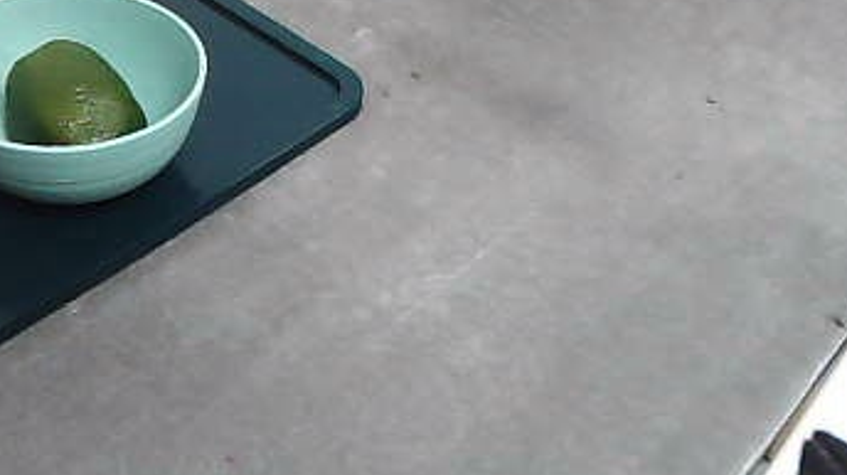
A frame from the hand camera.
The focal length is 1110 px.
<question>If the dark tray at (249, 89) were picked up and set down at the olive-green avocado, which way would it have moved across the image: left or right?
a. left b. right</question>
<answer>a</answer>
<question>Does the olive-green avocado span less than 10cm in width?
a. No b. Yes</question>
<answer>b</answer>
